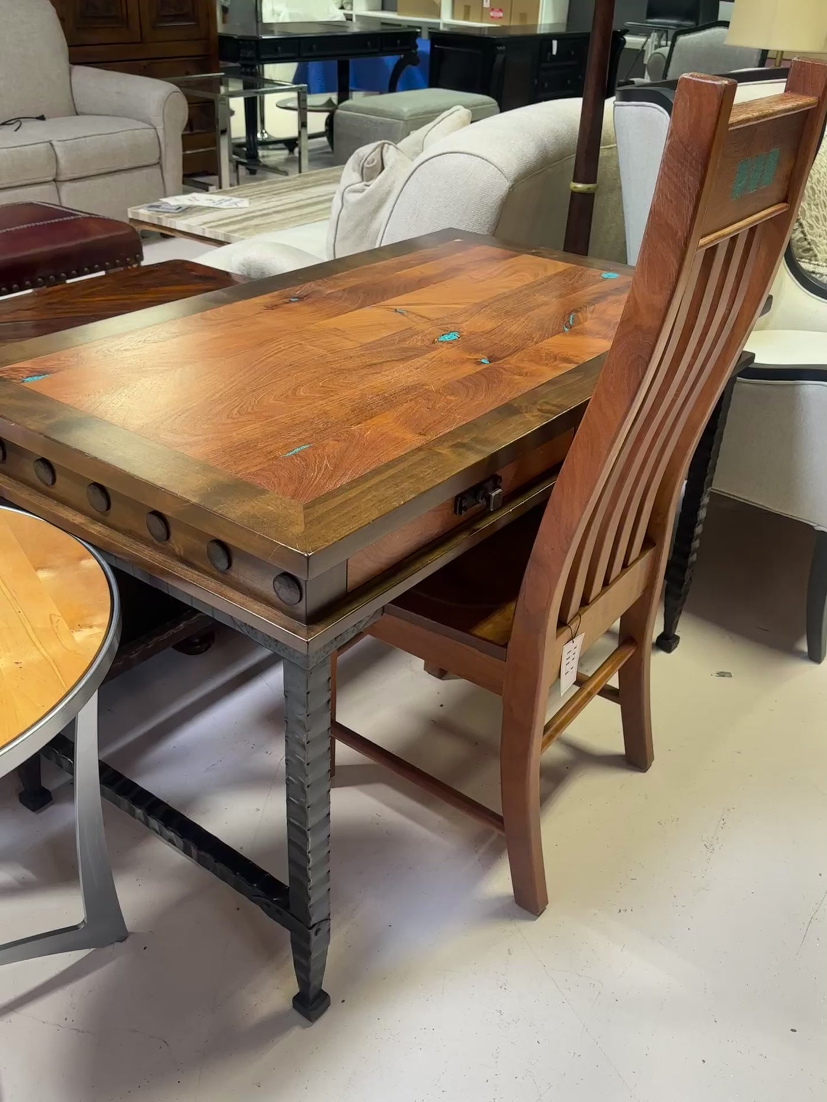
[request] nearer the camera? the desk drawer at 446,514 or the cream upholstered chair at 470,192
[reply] the desk drawer
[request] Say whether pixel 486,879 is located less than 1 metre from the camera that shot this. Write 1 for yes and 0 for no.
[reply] 0
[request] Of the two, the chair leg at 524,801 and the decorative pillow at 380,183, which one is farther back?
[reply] the decorative pillow
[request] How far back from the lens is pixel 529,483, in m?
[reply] approx. 2.507 metres
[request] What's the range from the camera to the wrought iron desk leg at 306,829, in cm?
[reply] approx. 234.4 centimetres
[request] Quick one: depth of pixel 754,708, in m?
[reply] approx. 3.239 metres
